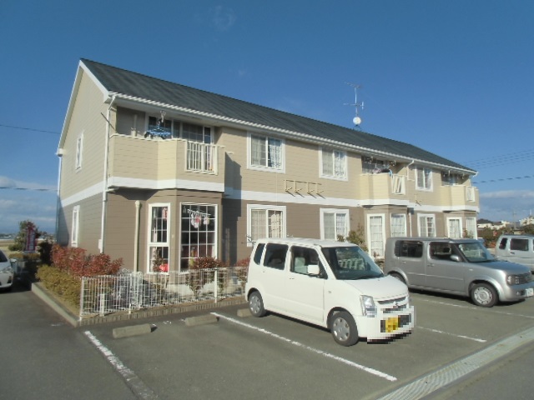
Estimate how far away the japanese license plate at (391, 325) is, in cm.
547.8
